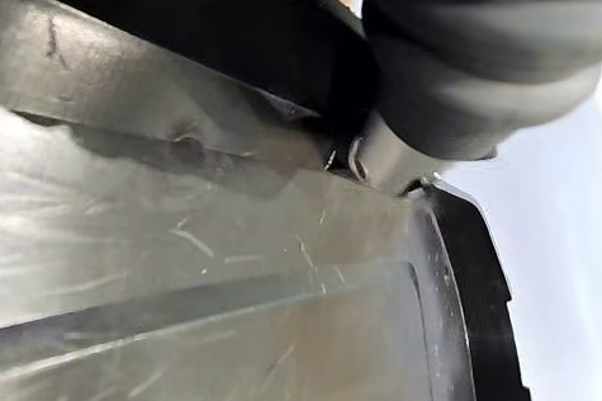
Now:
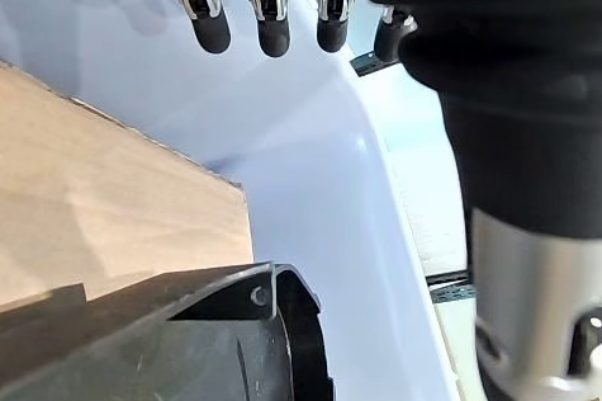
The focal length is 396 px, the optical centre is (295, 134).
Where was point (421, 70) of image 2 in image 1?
on the gripper
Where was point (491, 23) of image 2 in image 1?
on the gripper
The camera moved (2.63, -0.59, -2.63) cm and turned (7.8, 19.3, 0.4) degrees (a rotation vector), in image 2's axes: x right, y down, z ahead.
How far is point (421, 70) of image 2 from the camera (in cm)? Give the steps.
In image 1: it moves with the camera, so can't triangulate
Estimated depth ≈ 6.7 cm
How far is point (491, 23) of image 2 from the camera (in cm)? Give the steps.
In image 1: it moves with the camera, so can't triangulate
Estimated depth ≈ 5.4 cm
